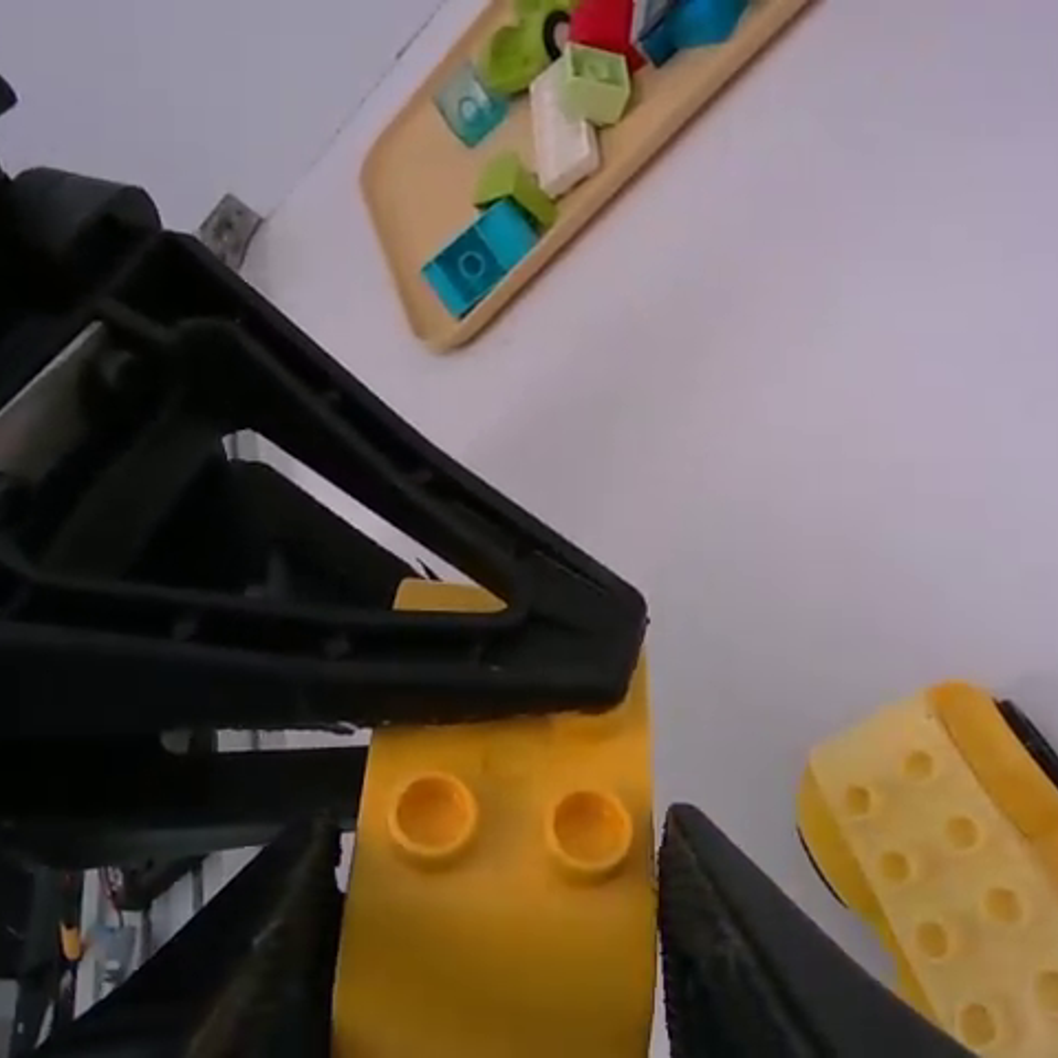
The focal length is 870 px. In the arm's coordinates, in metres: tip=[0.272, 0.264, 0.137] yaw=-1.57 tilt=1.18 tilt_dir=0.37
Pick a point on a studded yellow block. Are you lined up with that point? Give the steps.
Studded yellow block: pixel (505, 880)
Where the gripper would land if lowered vertically: (500, 856)
Error right in the image ≈ 0.008 m
Error up in the image ≈ -0.005 m
Image right, in the arm's axes = (cos(yaw), sin(yaw)) = (cos(-1.57), sin(-1.57)) = (0.001, -1.000)
Image up, in the arm's axes = (-sin(yaw), cos(yaw)) = (1.000, 0.001)
Move = error right * image right + error up * image up = 0.008 * (0.001, -1.000) + (-0.005) * (1.000, 0.001) = (-0.005, -0.008) m
New position = tip + move = (0.272, 0.264) + (-0.005, -0.008) = (0.267, 0.256) m
Distance to move = sqrt((-0.005)^2 + (-0.008)^2) = 0.009 m
Lined up (within 0.02 m)? 0.009 < 0.02, so yes
